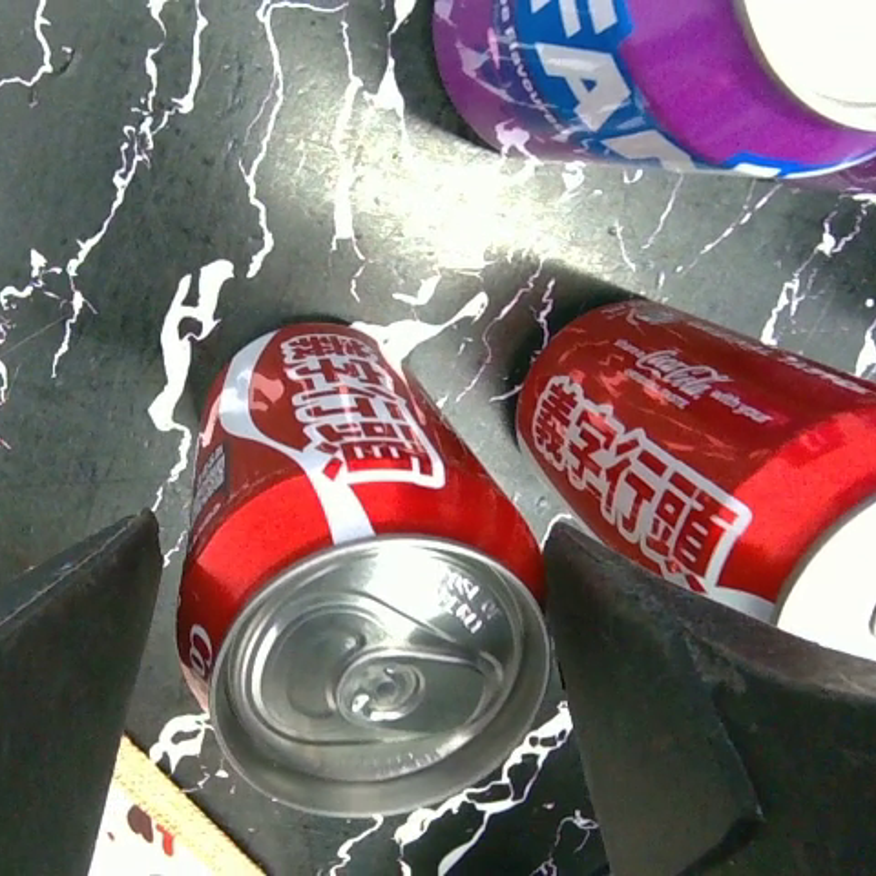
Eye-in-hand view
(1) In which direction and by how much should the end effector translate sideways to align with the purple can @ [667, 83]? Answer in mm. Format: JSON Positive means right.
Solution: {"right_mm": 43}
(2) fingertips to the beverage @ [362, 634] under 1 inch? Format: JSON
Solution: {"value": false}
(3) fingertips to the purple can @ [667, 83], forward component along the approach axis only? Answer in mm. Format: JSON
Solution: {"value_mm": 17}
